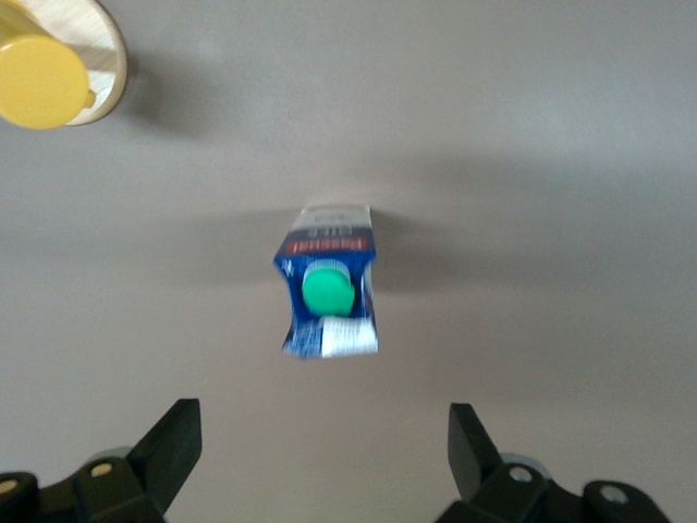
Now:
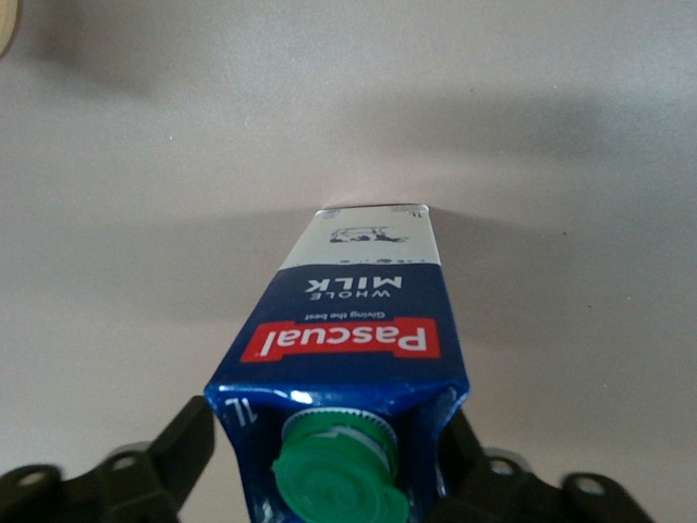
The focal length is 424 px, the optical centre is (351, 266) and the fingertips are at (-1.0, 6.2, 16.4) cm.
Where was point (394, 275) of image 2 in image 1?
[348, 229]
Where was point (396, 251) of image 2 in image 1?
[349, 221]
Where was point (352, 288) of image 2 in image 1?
[329, 234]
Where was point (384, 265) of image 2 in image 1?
[344, 226]
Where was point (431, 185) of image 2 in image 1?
[371, 196]
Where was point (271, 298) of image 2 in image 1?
[292, 236]
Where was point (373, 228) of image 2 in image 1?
[336, 216]
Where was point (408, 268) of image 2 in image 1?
[355, 229]
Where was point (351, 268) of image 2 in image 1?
[327, 227]
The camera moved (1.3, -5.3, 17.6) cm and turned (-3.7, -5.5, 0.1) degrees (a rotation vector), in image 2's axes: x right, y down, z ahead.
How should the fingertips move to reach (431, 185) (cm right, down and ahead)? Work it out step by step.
In image 1: (371, 196)
Lens distortion: small
Corrected for the turn = (371, 196) rotated by (3.7, 5.5, -0.1) degrees = (412, 167)
Disparity in x = 412 − 431 = -19 px
Pixels from centre = 412 − 351 = 61 px
Depth = (focal length × move right − pixels from centre × move ahead) / disparity = (424 × 1.3 − 61 × 17.6) / (-19) = (551.2 − 1073.6) / (-19) = -522.4 / (-19) = 27.5 cm
Right of the camera = (x − centre x) × depth / focal length = (431 − 351) × 27.5 / 424 = 5.2 cm
Down from the camera = (y − centre y) × depth / focal length = (185 − 266) × 27.5 / 424 = -5.3 cm
From the fingertips = (right, down, depth) − fingertips = (5.2, -5.3, 27.5) − (-1.0, 6.2, 16.4) = (6.2, -11.5, 11.1) cm
Is that point where the fingertips would close? no
